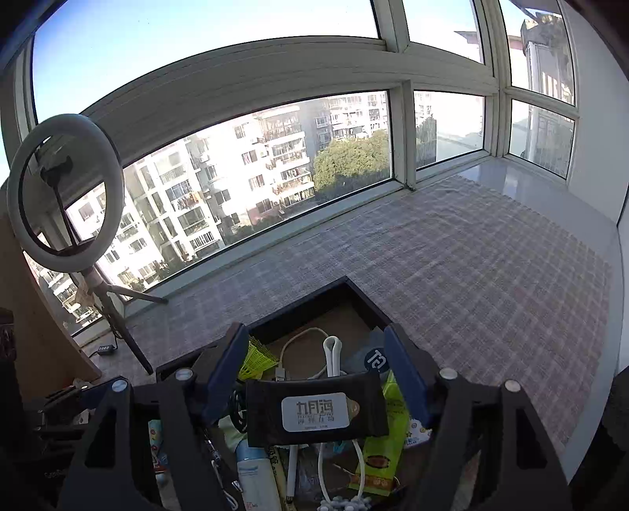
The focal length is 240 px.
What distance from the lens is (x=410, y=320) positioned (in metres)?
0.359

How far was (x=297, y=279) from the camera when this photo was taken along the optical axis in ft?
1.563

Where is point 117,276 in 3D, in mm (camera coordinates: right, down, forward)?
(-471, 36, 435)

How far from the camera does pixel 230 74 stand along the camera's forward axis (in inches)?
11.92

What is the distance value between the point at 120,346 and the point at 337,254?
549 mm

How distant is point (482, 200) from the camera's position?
592mm

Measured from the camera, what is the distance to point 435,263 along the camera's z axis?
0.442 m

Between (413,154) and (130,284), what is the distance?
84.0 cm

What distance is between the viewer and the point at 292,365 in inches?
13.11

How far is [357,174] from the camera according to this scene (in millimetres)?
642

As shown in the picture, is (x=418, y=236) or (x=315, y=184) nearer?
(x=418, y=236)

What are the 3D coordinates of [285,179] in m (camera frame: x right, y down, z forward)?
(-0.069, -0.195, 0.551)

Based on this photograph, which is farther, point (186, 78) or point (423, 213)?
point (423, 213)

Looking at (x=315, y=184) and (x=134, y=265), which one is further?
(x=315, y=184)

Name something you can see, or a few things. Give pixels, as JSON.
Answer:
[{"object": "black wipes pack", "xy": [314, 413]}]

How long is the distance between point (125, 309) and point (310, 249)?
49.1 centimetres

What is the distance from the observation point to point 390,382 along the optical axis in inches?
9.71

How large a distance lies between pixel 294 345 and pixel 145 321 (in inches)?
14.55
